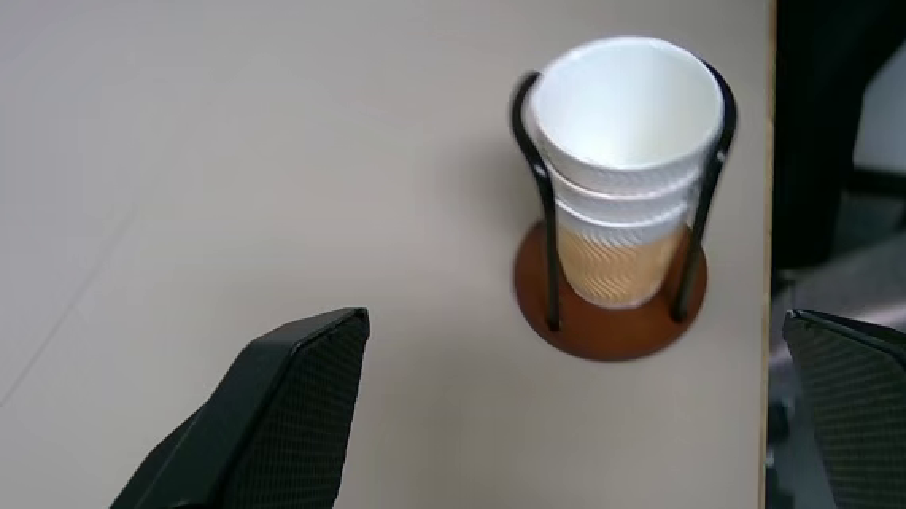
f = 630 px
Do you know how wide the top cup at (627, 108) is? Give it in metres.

0.072 m

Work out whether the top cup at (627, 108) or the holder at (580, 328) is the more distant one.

The holder

